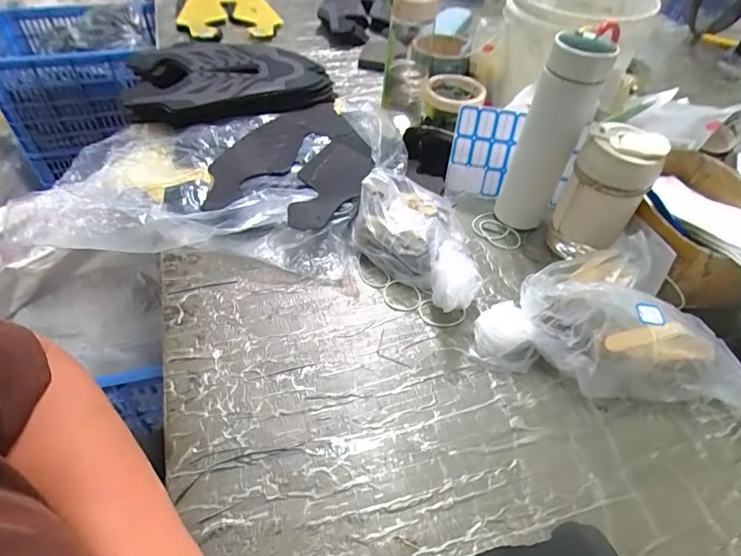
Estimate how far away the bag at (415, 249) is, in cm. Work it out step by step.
Endpoints: (359, 202), (481, 283)
Physical span ~ 17.4 cm
Span in the image = sqrt((481 - 359)**2 + (283 - 202)**2) = 146 px
Focal length ~ 460 px
Depth = focal length * physical span / span in the image = 460 * 17.4 / 146 = 54.8 cm
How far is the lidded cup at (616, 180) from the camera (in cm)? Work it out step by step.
Endpoints: (620, 122), (563, 255)
Physical span ~ 17.1 cm
Span in the image = sqrt((620 - 563)**2 + (255 - 122)**2) = 145 px
Depth = focal length * physical span / span in the image = 460 * 17.1 / 145 = 54.2 cm
